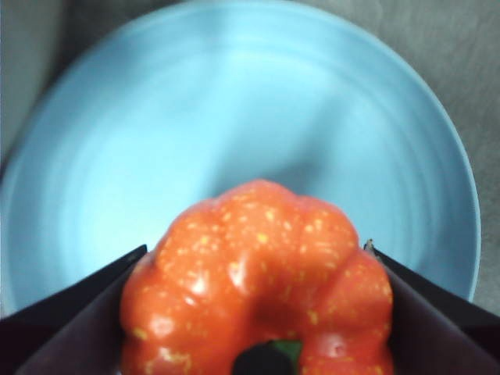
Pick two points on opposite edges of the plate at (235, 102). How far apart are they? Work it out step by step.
Real span ≈ 19.3 cm
Edges: (11, 159), (462, 146)
Span in pixels = √((462 − 11)² + (159 − 146)²) = 451 px
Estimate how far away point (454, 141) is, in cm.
15.4
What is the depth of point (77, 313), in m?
0.083
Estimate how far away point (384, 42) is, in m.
0.182
